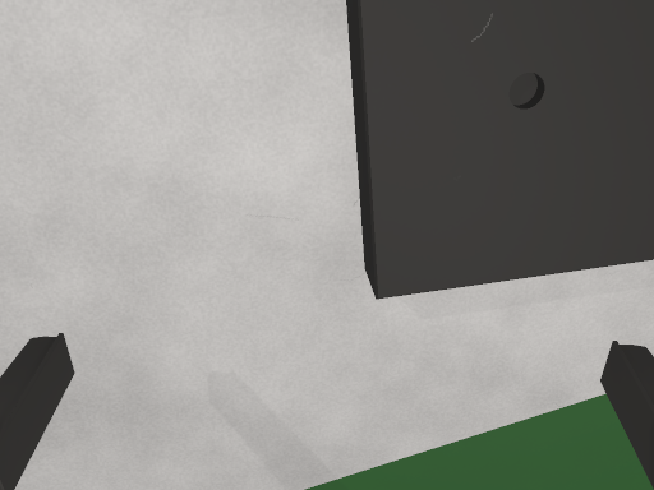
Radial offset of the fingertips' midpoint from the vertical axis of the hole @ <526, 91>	6 cm
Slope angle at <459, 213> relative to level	0 degrees
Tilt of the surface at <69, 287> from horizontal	0 degrees
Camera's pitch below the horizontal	62 degrees
